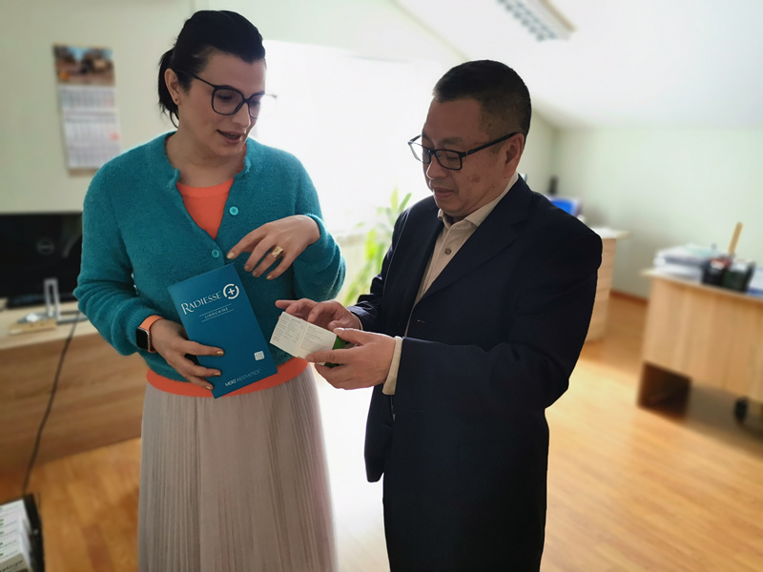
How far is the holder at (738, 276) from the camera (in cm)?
285.1
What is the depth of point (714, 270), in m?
2.89
